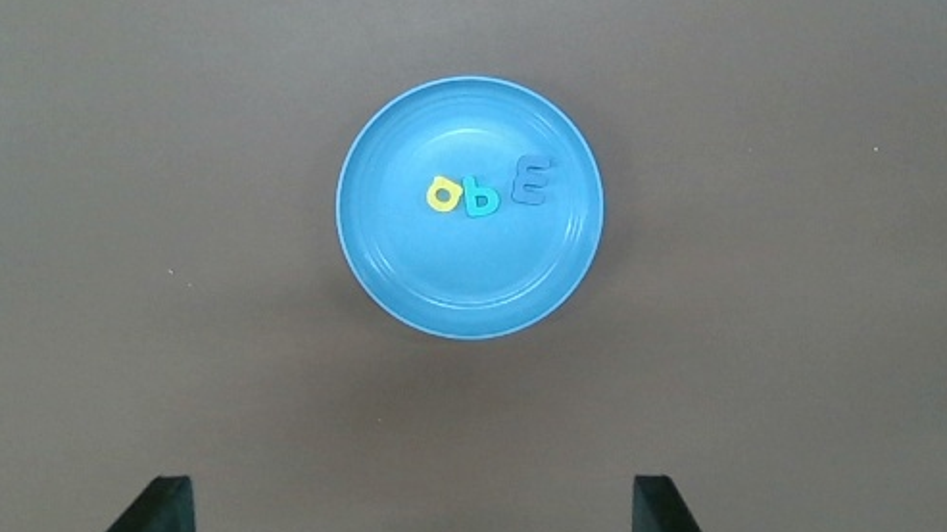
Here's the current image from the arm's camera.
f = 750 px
In the gripper frame, the vertical correction needed to align with the blue plate seen at (x=467, y=185) is 0.05 meters up.
To be level with the blue plate seen at (x=467, y=185), the gripper must still advance 0.41 meters.
